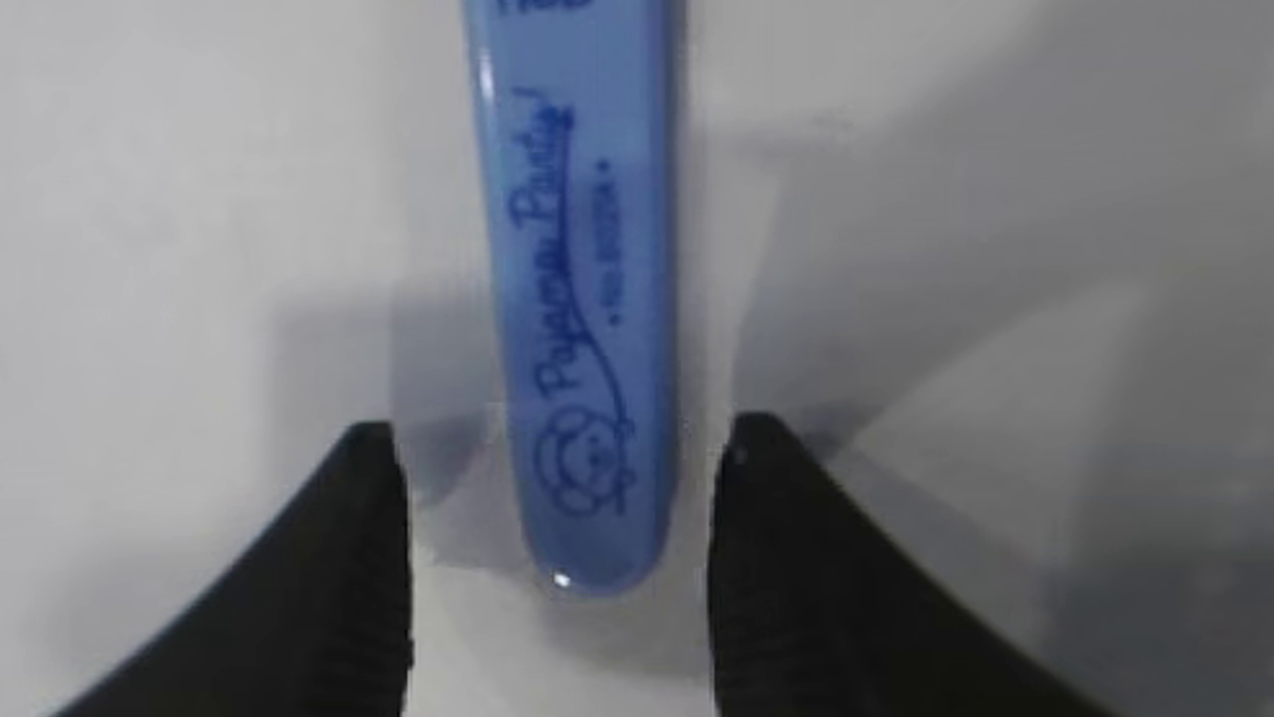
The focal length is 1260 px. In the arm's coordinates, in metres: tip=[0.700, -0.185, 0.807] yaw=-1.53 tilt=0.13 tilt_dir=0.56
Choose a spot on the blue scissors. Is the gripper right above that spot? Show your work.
Blue scissors: pixel (568, 264)
Spot straight below the gripper: (556, 450)
Error right in the image ≈ 0.001 m
Error up in the image ≈ 0.019 m
Image right, in the arm's axes = (cos(yaw), sin(yaw)) = (cos(-1.53), sin(-1.53)) = (0.041, -0.999)
Image up, in the arm's axes = (-sin(yaw), cos(yaw)) = (0.999, 0.041)
Move = error right × image right + error up × image up = 0.001 × (0.041, -0.999) + 0.019 × (0.999, 0.041) = (0.019, 0.000) m
Target = tip + move = (0.700, -0.185) + (0.019, 0.000) = (0.719, -0.185) m
Distance to move = √(0.019² + 0.000²) = 0.019 m
Lined up (within 0.02 m)? 0.019 < 0.02, so yes
